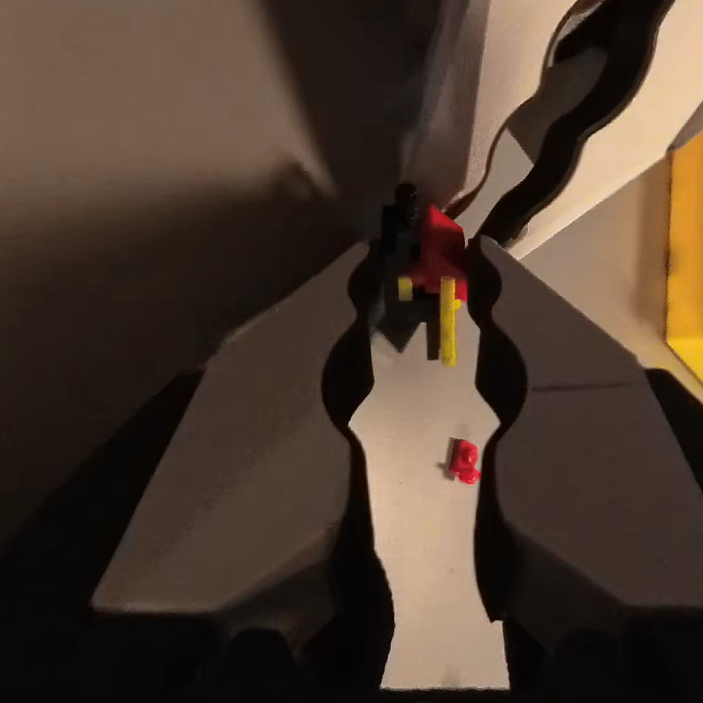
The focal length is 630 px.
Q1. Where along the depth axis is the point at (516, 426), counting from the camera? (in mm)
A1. 84

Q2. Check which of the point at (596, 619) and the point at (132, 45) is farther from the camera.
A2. point at (132, 45)

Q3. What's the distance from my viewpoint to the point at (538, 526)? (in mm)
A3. 71

